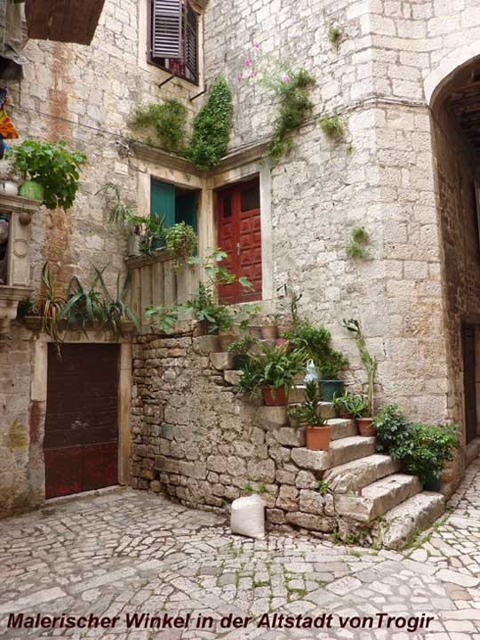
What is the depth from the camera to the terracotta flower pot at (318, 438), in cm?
437.1
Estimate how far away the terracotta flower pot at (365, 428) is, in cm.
527.7
